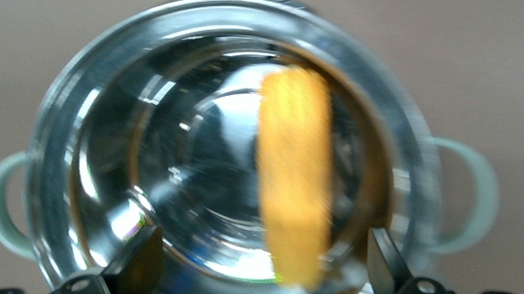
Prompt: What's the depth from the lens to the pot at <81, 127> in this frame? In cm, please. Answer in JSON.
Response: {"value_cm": 20.8}

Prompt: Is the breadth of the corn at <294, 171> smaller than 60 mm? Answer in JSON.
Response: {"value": true}

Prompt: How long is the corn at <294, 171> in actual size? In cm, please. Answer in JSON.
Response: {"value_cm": 14.5}

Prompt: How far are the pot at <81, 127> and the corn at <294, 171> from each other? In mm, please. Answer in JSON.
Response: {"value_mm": 130}

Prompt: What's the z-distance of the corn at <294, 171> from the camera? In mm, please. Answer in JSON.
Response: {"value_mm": 212}

